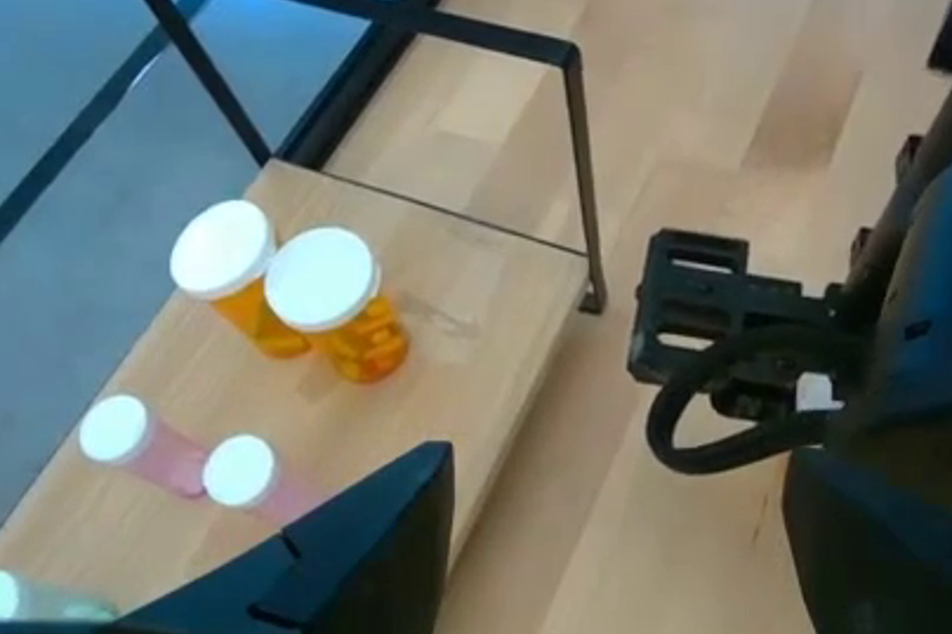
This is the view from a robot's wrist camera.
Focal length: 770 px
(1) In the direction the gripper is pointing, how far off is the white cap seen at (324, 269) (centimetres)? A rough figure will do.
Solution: 20cm
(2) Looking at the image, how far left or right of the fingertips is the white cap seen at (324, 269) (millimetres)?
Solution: Left: 104mm
